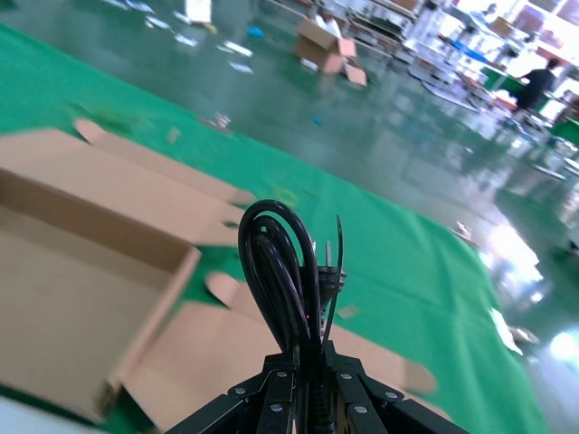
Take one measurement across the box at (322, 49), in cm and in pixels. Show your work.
True size ~ 55.4 cm
Opposite edges: (297, 37), (343, 59)
Size in the image = sqrt((343 - 297)**2 + (59 - 37)**2) = 51 px
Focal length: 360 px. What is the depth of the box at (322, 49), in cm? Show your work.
Depth = focal length * true size / size in the image = 360 * 55.4 / 51 = 391.1 cm
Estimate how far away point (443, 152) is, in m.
4.03
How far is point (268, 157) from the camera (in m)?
0.73
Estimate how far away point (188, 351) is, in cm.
33.4
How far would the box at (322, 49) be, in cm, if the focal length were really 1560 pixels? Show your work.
Depth = focal length * true size / size in the image = 1560 * 55.4 / 51 = 1694.6 cm
